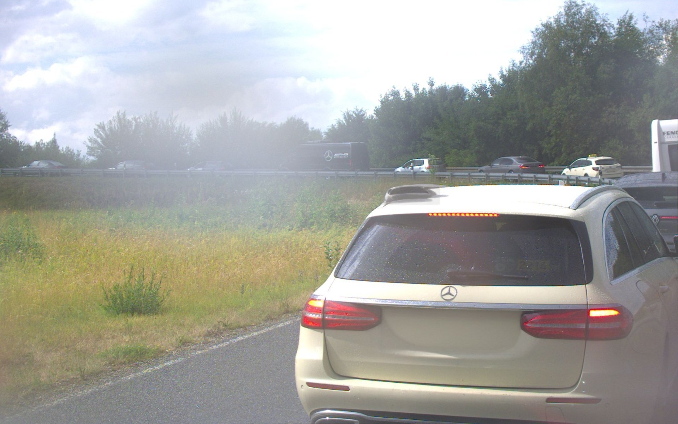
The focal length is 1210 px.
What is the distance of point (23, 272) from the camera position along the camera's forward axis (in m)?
18.5

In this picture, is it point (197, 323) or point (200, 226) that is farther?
point (200, 226)

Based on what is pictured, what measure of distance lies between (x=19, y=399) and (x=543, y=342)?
4.53 m

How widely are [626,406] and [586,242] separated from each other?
79 cm

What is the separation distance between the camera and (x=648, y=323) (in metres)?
5.51

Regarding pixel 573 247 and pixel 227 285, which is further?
pixel 227 285

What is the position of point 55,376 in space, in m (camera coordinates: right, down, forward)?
(-2.27, 1.35, 9.74)

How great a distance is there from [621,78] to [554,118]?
4.82 metres

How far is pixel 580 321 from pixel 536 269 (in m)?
0.32

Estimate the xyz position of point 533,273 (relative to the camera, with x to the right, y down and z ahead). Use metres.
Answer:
(0.91, 0.30, 5.58)

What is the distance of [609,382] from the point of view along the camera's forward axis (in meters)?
5.37

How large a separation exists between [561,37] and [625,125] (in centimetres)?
740

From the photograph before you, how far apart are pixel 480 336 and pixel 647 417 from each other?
83cm

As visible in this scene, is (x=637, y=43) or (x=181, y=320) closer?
(x=181, y=320)

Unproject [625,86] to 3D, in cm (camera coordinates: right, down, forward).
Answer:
(1846, -772, 7744)

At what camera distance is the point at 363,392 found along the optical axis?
5.69 metres

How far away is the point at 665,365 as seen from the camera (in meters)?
5.85

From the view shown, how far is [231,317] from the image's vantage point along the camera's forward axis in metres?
13.7

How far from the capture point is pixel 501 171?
66.8 metres

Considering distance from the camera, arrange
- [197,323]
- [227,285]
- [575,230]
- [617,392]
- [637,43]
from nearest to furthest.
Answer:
[617,392]
[575,230]
[197,323]
[227,285]
[637,43]

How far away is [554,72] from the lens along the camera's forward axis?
3096 inches

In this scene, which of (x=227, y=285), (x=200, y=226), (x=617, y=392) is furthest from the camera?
(x=200, y=226)

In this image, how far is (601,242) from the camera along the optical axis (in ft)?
19.2
